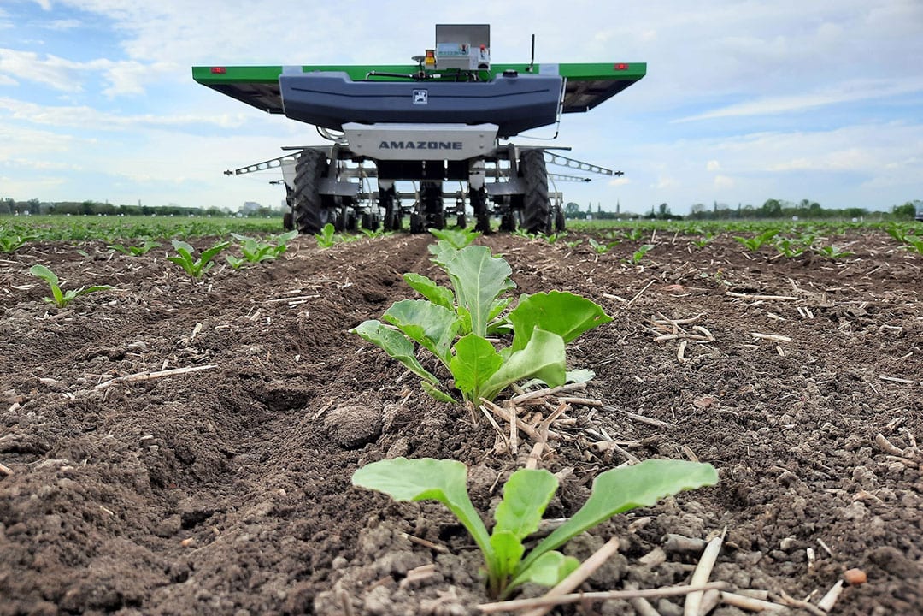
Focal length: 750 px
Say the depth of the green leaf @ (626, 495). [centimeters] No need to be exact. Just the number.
31
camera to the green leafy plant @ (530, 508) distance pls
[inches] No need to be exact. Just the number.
12
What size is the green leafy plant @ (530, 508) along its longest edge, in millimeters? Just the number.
150
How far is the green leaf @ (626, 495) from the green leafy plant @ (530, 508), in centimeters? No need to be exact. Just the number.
4
